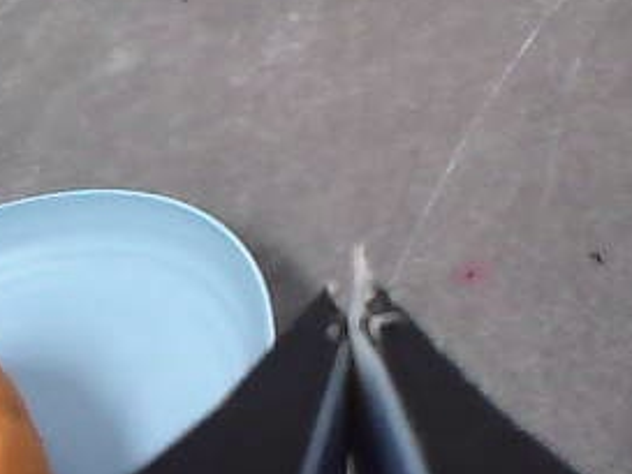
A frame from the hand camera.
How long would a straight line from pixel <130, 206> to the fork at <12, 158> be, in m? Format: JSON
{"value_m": null}

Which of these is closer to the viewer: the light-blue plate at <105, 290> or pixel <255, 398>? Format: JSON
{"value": "pixel <255, 398>"}

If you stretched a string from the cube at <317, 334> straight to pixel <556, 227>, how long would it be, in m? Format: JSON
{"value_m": null}

